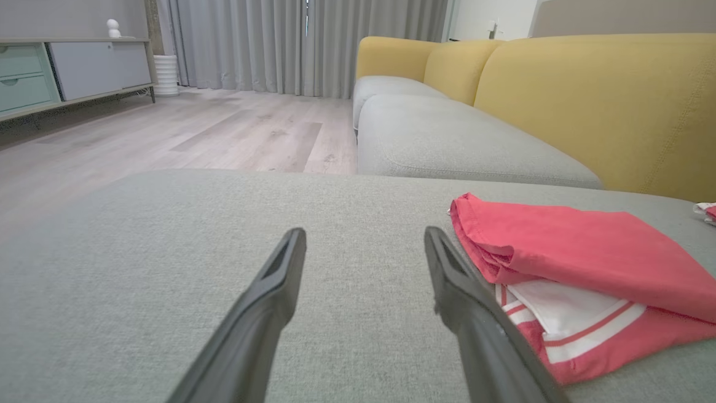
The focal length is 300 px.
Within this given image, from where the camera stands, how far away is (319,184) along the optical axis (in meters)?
0.416

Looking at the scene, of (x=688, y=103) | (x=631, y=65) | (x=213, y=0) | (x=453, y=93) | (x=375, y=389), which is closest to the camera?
(x=375, y=389)

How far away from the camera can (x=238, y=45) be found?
3.345 metres

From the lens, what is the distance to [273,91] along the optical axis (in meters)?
3.556

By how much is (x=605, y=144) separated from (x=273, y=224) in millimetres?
857

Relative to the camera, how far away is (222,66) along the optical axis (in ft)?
11.241

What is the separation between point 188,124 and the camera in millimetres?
2041

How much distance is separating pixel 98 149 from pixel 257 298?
1.947m

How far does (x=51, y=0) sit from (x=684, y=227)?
3.137 meters

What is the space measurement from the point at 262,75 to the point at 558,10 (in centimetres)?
296.1

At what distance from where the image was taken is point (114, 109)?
2.274 meters

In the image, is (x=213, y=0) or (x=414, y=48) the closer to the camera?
(x=414, y=48)

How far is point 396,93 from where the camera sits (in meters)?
1.630

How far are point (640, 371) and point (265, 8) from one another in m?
3.887

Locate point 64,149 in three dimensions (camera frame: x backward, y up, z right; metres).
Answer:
(-1.473, 0.260, -1.468)

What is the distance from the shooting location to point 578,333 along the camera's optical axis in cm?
19.7

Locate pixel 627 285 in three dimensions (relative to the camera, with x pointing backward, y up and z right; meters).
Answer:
(-0.201, -0.059, 0.192)

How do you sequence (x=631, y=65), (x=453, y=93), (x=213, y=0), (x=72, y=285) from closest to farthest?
(x=72, y=285) → (x=631, y=65) → (x=453, y=93) → (x=213, y=0)

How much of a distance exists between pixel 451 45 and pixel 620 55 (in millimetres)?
1528

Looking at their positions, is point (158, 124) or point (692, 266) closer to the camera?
point (692, 266)

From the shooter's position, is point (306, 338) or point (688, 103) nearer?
point (306, 338)

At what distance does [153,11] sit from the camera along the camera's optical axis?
263.7cm

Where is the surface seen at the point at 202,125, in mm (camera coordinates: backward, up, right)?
(-2041, 514, -1047)
